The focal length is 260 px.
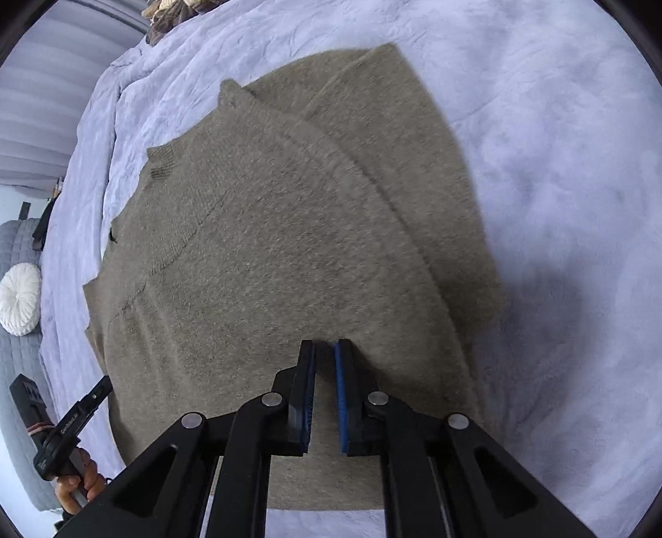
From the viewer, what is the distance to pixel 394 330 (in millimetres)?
100

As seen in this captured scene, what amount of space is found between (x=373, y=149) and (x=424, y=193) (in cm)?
3.0

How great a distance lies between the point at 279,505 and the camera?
11.3cm

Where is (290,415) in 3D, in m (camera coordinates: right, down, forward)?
(-0.012, 0.043, 0.069)

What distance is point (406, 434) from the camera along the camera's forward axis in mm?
59

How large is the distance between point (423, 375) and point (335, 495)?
0.09 metres

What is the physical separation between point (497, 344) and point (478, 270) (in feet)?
0.10

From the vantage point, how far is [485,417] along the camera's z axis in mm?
85

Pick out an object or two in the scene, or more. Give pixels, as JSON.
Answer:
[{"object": "white round cushion", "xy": [18, 298]}, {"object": "grey quilted seat", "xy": [17, 353]}]

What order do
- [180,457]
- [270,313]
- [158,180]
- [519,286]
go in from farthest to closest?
[158,180], [270,313], [519,286], [180,457]

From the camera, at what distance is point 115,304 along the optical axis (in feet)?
0.66

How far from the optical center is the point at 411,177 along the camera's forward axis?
0.342ft

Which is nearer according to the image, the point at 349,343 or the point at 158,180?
the point at 349,343

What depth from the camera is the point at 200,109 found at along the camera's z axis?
0.16 m

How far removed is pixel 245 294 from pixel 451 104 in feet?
0.46

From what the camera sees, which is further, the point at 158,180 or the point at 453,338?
the point at 158,180

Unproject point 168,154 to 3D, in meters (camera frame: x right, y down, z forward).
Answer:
(-0.131, -0.095, 0.170)

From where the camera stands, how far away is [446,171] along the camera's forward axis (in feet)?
0.33
